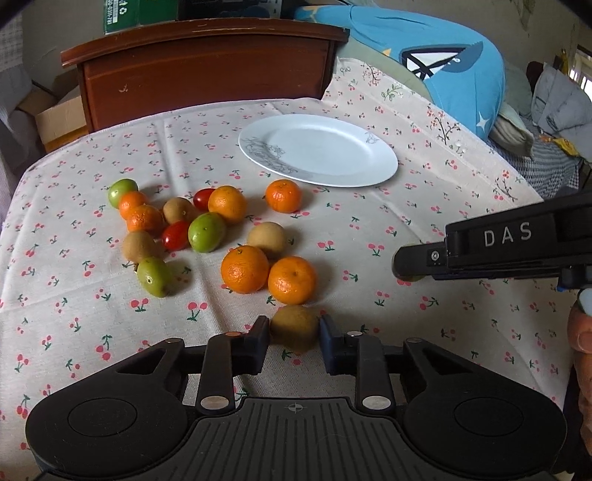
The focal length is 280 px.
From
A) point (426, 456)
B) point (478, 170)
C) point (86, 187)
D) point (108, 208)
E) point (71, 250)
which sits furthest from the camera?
point (478, 170)

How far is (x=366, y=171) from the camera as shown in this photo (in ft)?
1.026

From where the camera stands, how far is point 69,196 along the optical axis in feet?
0.774

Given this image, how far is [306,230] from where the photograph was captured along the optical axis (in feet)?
0.771

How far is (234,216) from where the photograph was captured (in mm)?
217

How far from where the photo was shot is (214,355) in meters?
0.085

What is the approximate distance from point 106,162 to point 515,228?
40.9cm

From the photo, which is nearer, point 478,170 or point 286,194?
point 286,194

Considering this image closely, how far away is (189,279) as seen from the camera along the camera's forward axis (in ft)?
0.619

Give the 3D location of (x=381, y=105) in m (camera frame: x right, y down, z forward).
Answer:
(0.139, -0.247, 0.393)

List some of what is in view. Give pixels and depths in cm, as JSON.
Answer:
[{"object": "brown fruit", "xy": [295, 330], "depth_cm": 14.2}]

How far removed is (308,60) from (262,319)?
48.9 centimetres

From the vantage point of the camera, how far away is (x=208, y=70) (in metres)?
0.359

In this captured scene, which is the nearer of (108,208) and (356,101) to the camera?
(108,208)

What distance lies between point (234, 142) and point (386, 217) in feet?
0.714

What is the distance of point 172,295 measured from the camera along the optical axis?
17.8cm

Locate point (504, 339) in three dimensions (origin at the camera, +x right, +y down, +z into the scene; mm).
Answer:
(170, 69, 172)

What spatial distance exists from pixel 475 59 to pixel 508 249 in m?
0.325
